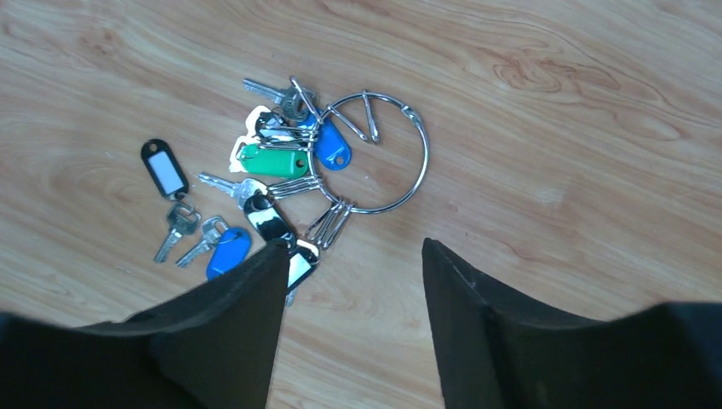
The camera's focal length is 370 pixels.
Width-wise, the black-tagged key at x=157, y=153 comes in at 2.2 centimeters.
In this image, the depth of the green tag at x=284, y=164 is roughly 25.5 centimeters.
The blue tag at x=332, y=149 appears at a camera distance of 25.5 centimeters.
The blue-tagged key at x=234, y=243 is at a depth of 26.7 centimeters.
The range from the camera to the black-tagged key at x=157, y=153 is 26.5 centimeters.
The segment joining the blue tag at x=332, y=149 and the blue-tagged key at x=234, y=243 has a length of 9.9 centimeters.
